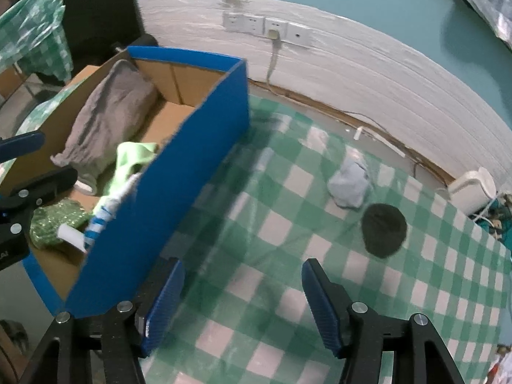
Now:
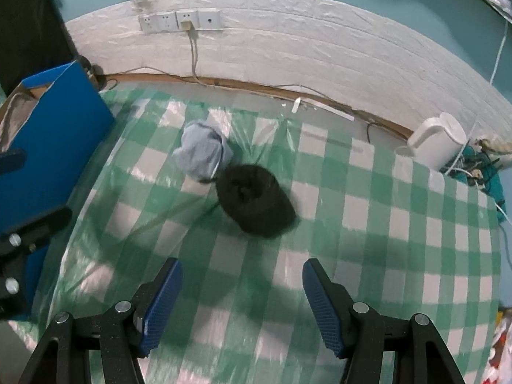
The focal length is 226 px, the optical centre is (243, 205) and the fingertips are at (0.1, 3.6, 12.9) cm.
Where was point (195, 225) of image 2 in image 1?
[335, 241]
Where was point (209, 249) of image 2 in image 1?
[343, 262]
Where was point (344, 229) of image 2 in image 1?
[422, 259]
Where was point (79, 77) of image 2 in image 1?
[241, 76]
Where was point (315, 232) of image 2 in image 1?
[406, 258]
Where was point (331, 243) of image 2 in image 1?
[413, 267]
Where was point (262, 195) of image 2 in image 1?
[398, 231]
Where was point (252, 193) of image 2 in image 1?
[388, 227]
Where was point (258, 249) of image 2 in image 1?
[373, 266]
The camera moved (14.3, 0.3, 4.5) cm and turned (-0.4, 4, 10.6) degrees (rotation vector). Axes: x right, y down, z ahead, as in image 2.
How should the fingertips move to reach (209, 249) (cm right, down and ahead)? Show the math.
Same point in image 1: (343, 262)
Lens distortion: too large to triangulate
Estimated depth ≈ 20.4 cm
Right of the camera = (x − centre x) × depth ÷ focal length = (209 − 243) × 20.4 ÷ 226 = -3.1 cm
Down from the camera = (y − centre y) × depth ÷ focal length = (249 − 205) × 20.4 ÷ 226 = 4.0 cm
Offset = (right, down, depth) − fingertips = (-3.1, 4.0, 20.4) − (0.1, 3.6, 12.9) = (-3.2, 0.4, 7.5) cm
Is that point where the fingertips would close? no
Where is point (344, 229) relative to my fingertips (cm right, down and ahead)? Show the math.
Same point in image 1: (422, 259)
Lens distortion: too large to triangulate
Estimated depth ≈ 21.0 cm
Right of the camera ≈ 10.2 cm
Down from the camera ≈ 2.4 cm
Offset = (right, down, depth) − fingertips = (10.2, 2.4, 21.0) − (0.1, 3.6, 12.9) = (10.1, -1.2, 8.1) cm
Is that point where the fingertips would close? no
